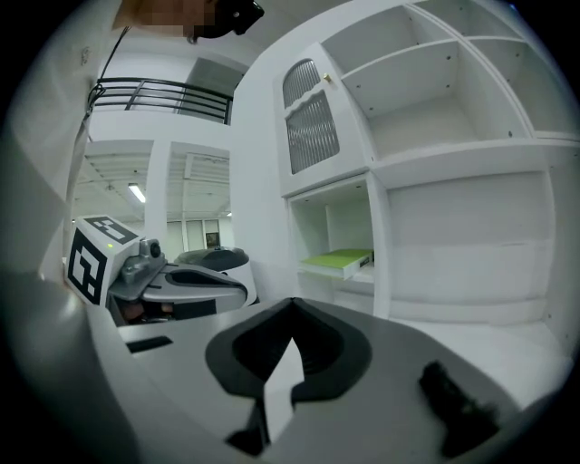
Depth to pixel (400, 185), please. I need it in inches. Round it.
15
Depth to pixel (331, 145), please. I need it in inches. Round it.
13
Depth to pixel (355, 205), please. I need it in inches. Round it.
20
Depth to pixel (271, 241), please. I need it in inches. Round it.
38
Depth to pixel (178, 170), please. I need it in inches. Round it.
81
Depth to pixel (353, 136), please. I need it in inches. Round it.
11
